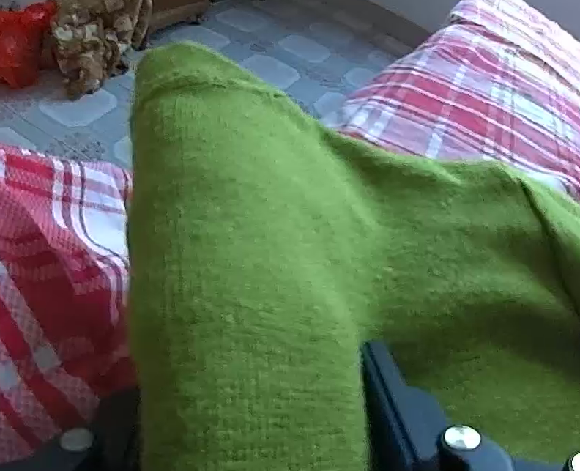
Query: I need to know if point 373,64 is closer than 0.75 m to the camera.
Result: no
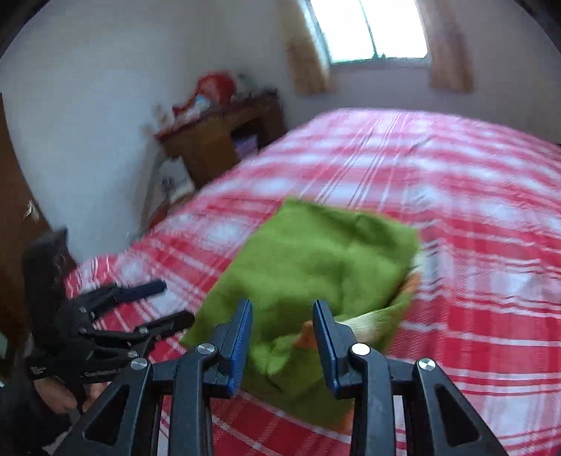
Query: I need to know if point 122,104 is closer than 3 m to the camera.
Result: yes
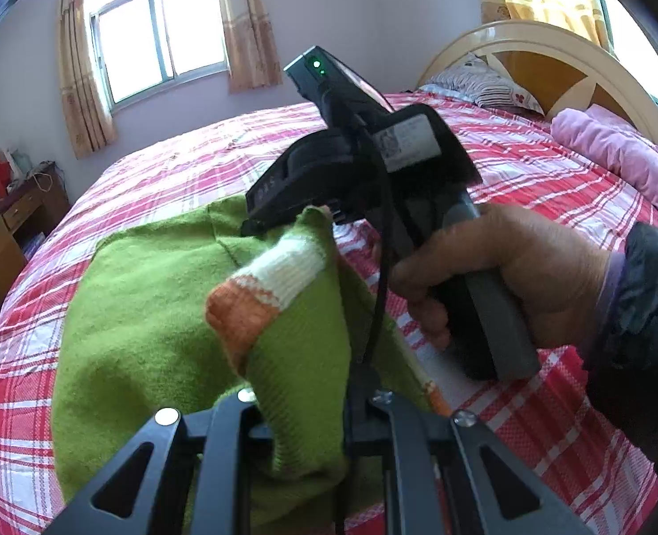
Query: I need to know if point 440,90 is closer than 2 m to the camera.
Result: yes
